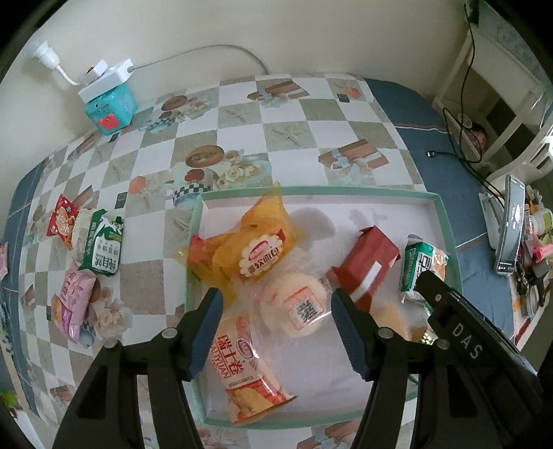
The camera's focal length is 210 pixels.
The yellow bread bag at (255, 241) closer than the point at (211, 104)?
yes
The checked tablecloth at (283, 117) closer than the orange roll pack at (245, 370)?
no
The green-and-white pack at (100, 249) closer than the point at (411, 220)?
yes
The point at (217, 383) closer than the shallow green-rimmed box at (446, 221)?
yes
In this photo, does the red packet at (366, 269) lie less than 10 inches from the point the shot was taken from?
yes
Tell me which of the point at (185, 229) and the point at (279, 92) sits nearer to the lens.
the point at (185, 229)
